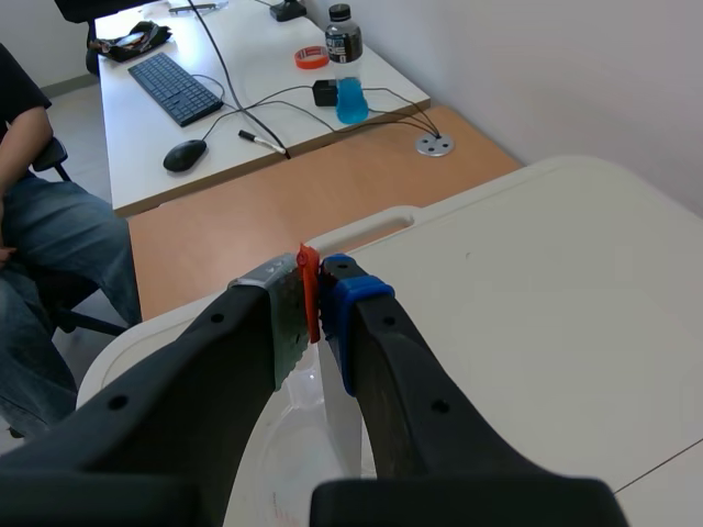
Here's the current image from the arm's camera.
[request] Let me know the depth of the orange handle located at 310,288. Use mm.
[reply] About 122 millimeters
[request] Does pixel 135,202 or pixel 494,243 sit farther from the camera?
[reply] Pixel 135,202
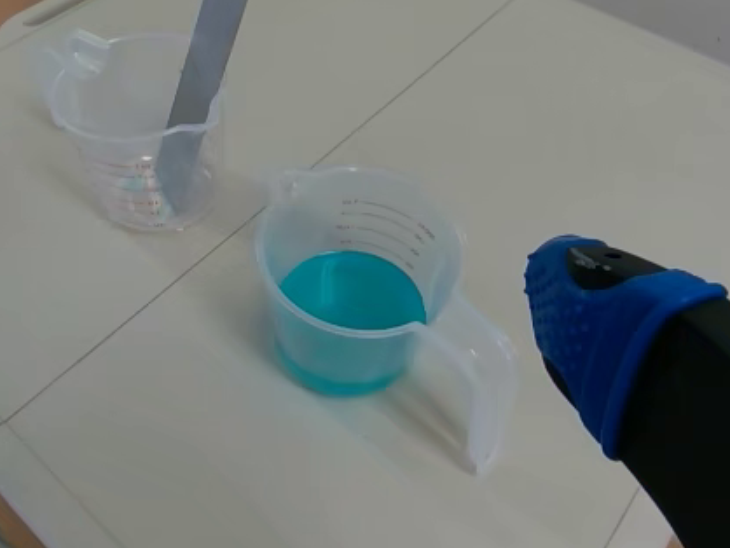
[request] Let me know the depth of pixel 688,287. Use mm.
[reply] About 90 millimeters
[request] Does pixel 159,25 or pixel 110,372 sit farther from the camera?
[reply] Pixel 159,25
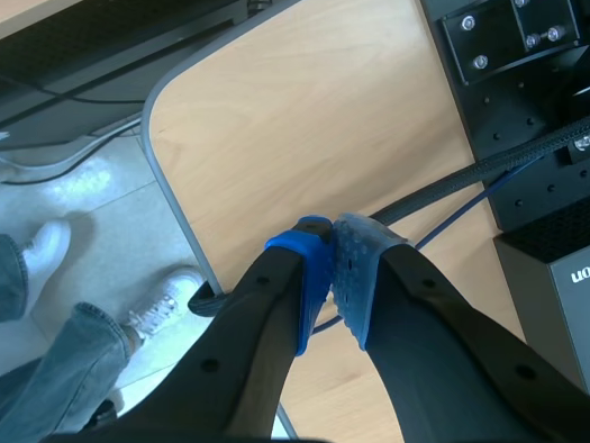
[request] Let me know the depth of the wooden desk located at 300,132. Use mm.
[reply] About 349 millimeters
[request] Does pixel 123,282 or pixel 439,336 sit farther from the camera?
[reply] Pixel 123,282
